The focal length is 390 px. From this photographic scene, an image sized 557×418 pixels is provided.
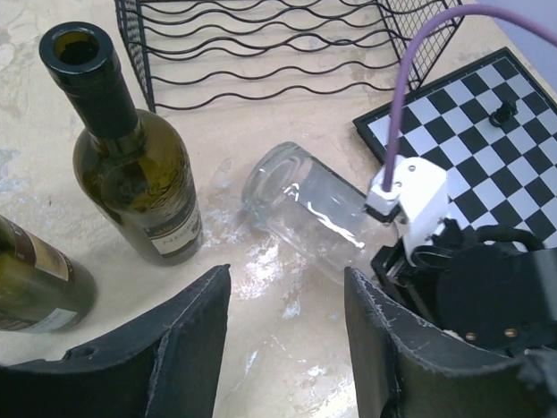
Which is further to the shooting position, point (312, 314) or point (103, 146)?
point (312, 314)

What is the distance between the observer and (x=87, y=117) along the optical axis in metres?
0.202

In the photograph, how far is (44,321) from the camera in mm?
328

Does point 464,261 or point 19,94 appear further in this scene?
point 19,94

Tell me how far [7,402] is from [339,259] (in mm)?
390

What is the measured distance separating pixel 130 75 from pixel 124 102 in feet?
1.139

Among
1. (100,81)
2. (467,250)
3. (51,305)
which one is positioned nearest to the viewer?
(100,81)

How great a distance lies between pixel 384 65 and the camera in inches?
22.24

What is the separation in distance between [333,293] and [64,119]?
1.247 feet

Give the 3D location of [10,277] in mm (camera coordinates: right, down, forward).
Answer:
(-170, 44, 255)

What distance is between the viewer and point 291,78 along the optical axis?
21.20 inches

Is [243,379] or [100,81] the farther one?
[243,379]

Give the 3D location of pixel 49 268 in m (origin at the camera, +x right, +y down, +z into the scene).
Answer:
(-0.172, 0.045, 0.302)

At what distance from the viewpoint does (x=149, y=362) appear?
7.2cm

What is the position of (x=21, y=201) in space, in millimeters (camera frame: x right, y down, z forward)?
(-279, -8, 438)

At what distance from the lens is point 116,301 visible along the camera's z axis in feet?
1.351

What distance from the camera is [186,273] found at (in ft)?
1.411

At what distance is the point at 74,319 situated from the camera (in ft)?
1.233

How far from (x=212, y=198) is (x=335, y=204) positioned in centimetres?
15.1

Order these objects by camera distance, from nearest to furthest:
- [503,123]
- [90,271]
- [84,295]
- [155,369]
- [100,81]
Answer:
[155,369]
[100,81]
[84,295]
[90,271]
[503,123]

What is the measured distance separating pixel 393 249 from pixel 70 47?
250mm

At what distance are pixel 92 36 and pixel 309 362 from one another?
357 mm

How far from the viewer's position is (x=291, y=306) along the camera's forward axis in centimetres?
43.0
